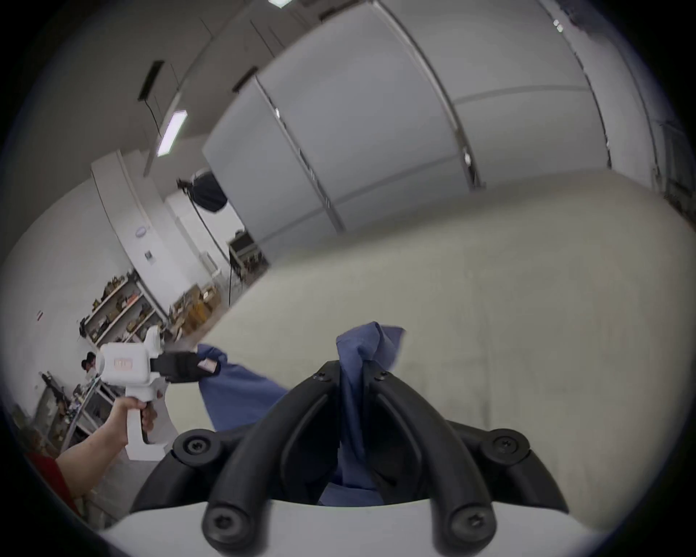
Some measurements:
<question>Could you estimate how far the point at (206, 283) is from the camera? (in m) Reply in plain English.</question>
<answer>Relative to the camera, the point at (206, 283) sits at a depth of 4.914 m.</answer>
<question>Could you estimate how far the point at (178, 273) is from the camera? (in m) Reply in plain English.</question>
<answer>Relative to the camera, the point at (178, 273) sits at a depth of 4.243 m.</answer>
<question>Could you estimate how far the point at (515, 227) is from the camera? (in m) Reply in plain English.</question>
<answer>Relative to the camera, the point at (515, 227) sits at a depth of 0.419 m.</answer>
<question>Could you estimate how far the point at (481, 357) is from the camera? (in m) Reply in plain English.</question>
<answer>Relative to the camera, the point at (481, 357) sits at a depth of 0.247 m.</answer>
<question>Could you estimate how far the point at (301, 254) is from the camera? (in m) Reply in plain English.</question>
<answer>Relative to the camera, the point at (301, 254) sits at a depth of 1.162 m.</answer>
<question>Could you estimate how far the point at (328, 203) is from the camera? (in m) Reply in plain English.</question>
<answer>Relative to the camera, the point at (328, 203) sits at a depth of 1.464 m.</answer>
